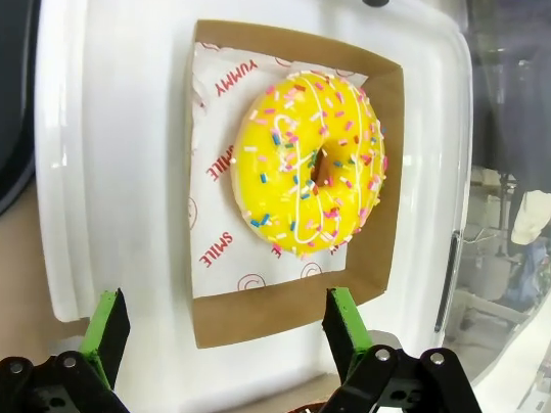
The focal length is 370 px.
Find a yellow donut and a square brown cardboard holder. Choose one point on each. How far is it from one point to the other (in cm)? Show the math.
Yellow donut: pixel (314, 127), depth ≈ 16.1 cm
Square brown cardboard holder: pixel (260, 312), depth ≈ 18.4 cm
Difference across the image ≈ 9.5 cm
Depth difference = 18.4 − 16.1 = 2.3 cm
Total distance = √(difference across the image² + depth difference²) = √(9.5² + 2.3²) = 9.8 cm
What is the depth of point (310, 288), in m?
0.21
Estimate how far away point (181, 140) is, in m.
0.17
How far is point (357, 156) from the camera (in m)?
0.18
